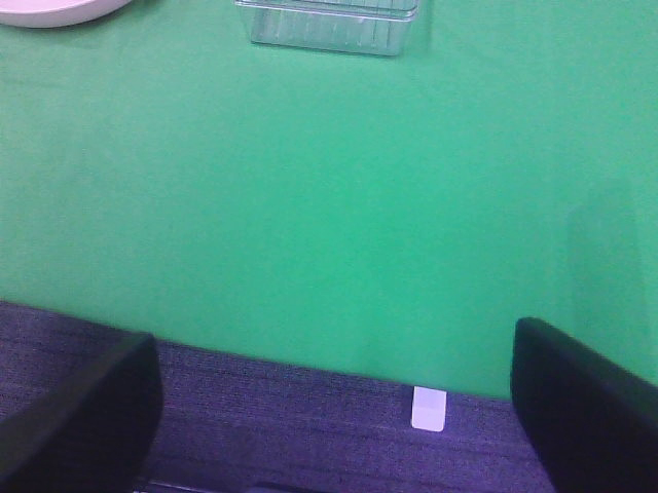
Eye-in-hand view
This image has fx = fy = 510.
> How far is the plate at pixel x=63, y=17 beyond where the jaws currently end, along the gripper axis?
32.5cm
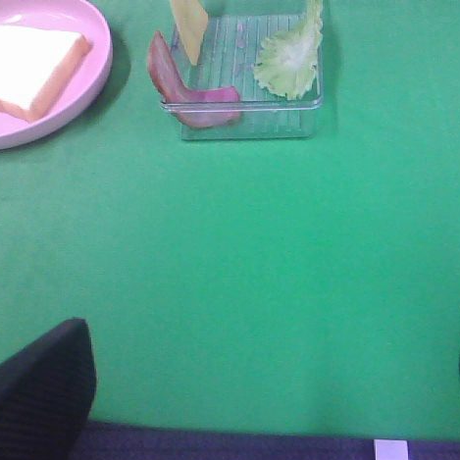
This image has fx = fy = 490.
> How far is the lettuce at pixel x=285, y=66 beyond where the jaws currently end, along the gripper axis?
39.3cm
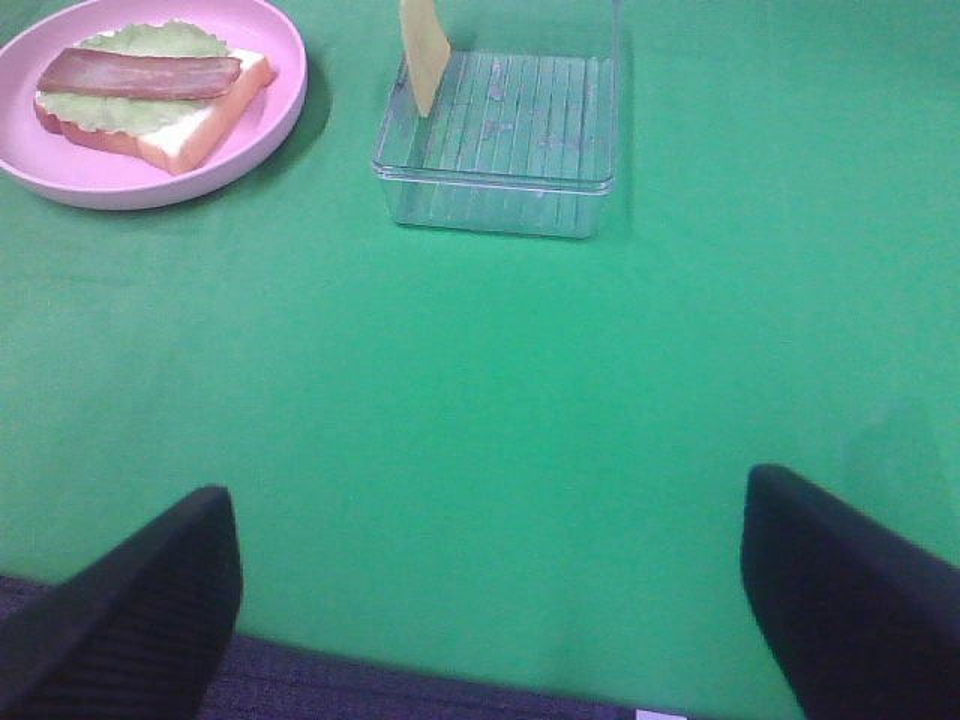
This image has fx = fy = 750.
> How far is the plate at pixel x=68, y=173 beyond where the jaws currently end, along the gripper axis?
37.6cm
